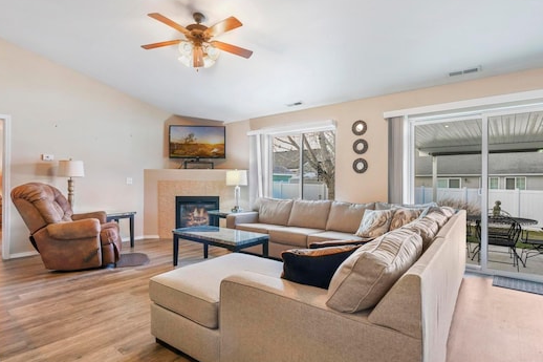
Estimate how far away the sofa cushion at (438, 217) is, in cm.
270.3
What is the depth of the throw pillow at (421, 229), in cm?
191.1
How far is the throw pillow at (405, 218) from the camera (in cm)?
348.8
